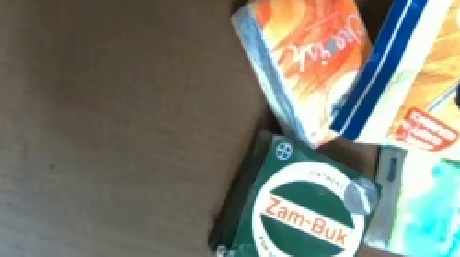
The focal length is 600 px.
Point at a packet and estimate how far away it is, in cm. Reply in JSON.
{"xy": [299, 26], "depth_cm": 26.5}
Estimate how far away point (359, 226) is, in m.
0.28
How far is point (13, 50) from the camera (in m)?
0.26
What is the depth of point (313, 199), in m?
0.28
